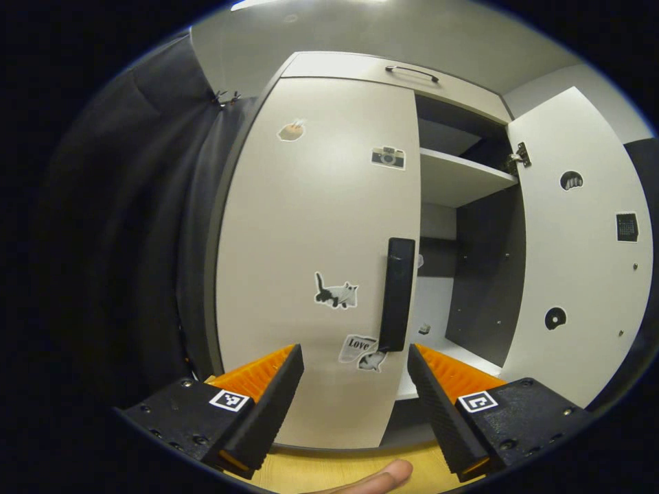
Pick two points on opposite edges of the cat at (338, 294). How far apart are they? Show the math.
Physical size ≈ 4.5 cm
Endpoints: (317, 287), (355, 300)
Size in the image = √((355 - 317)² + (300 - 287)²) = 40 px
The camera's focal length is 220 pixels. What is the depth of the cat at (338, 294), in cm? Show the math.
Distance from the camera = focal length · physical size / size in the image = 220 · 4.5 / 40 = 24.8 cm
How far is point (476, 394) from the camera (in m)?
0.06
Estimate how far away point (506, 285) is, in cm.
36.1
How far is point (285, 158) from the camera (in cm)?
23.8
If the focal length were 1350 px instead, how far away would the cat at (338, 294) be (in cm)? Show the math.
Distance from the camera = focal length · physical size / size in the image = 1350 · 4.5 / 40 = 151.9 cm
